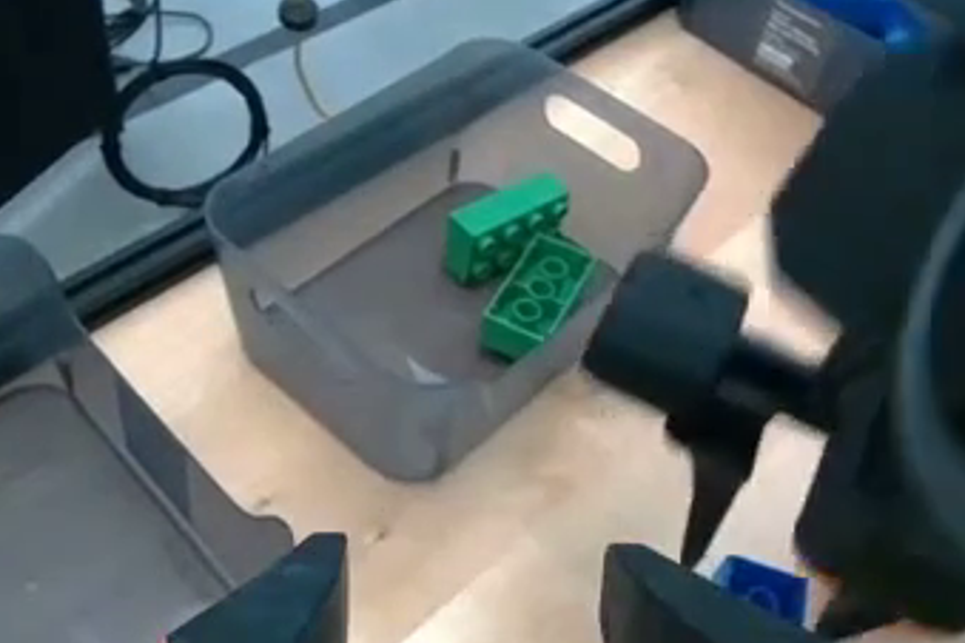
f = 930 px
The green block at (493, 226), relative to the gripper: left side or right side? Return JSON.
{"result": "right"}
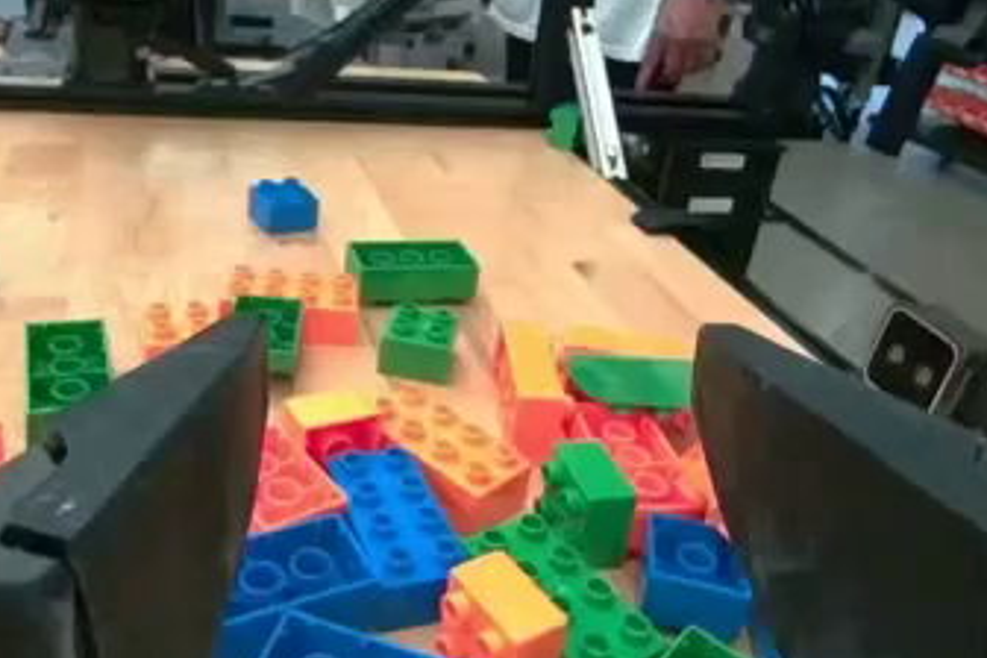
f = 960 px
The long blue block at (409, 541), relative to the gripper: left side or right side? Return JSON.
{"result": "left"}
